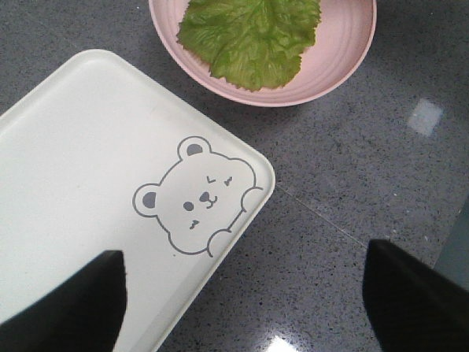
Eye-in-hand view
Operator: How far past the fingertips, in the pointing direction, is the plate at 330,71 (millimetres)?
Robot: Roughly 326 millimetres ahead of the tips.
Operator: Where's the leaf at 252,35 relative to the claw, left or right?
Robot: Right.
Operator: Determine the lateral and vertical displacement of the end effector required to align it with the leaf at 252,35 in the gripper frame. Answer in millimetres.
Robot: Move 16 millimetres to the right and 56 millimetres up.
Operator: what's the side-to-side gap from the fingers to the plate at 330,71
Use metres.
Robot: About 0.10 metres to the right, I think.
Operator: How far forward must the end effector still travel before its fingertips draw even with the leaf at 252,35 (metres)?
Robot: 0.32 metres forward.
